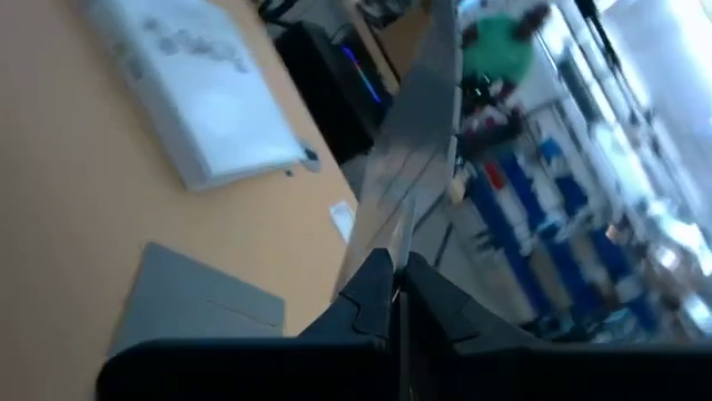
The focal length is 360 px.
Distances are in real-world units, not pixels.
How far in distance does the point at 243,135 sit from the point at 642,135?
3554mm

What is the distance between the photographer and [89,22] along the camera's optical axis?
1.290ft

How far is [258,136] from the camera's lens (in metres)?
0.53

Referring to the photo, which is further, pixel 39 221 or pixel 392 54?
pixel 392 54

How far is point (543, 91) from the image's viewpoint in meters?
3.10

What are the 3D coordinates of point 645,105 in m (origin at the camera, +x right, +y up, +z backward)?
(2.325, 0.780, -2.888)

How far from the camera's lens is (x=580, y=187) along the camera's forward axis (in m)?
3.31

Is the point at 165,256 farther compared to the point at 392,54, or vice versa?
the point at 392,54

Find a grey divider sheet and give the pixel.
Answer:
(405, 165)

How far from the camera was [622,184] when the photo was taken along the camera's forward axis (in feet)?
10.33

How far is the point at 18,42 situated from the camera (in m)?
0.32

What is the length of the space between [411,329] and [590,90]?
11.888 ft

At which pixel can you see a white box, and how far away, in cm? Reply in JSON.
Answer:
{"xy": [200, 95], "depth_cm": 44.7}

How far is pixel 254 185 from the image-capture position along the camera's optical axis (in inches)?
20.14

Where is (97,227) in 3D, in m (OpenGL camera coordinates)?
(-0.225, -0.022, -0.306)

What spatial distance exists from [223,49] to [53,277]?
0.41m

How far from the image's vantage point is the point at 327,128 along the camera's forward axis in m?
1.54

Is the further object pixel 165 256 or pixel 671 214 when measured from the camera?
pixel 671 214

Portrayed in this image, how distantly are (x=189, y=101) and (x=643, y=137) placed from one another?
3.63 m
